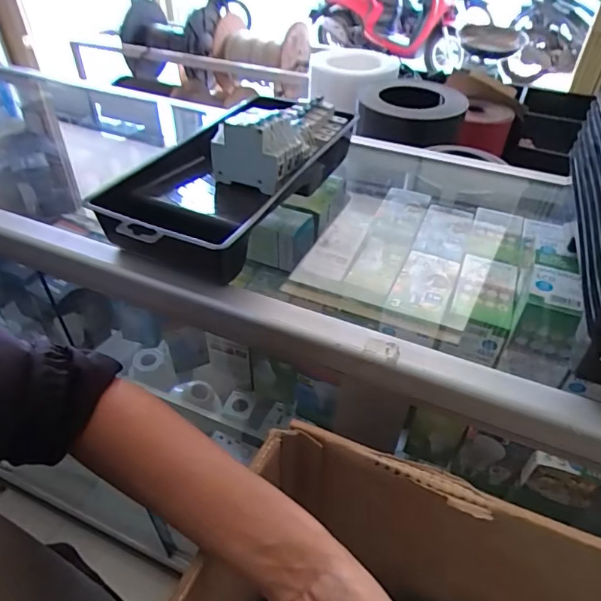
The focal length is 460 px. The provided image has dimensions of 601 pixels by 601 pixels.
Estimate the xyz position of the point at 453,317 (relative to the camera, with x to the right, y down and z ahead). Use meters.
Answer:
(0.166, 0.018, 0.504)

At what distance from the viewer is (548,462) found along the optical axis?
444 millimetres

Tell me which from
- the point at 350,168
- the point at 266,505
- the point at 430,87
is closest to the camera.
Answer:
the point at 266,505

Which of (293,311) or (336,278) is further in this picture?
(336,278)

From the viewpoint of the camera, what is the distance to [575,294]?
441 mm

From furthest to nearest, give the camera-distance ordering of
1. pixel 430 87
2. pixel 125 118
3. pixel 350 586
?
pixel 430 87
pixel 125 118
pixel 350 586

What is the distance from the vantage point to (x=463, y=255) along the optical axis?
22.84 inches

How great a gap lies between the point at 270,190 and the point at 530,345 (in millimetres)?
310

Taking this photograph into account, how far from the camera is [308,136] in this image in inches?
21.08

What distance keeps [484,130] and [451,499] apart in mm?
1234

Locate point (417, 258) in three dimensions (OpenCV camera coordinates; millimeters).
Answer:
(145, -52, 575)

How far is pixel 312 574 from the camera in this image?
0.792 feet

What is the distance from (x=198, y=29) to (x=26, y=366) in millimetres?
1962

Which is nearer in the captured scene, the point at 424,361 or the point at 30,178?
the point at 424,361

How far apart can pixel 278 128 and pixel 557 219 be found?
0.40 meters

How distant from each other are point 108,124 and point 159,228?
611mm

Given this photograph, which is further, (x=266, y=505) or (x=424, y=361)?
(x=424, y=361)

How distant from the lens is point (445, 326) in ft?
1.67

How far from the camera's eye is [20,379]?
0.922 ft

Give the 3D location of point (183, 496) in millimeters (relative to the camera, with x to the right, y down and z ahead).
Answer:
(-70, 118, 280)

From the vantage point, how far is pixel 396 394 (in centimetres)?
38.8

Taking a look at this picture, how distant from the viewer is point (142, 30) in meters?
2.08

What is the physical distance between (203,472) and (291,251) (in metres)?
0.38
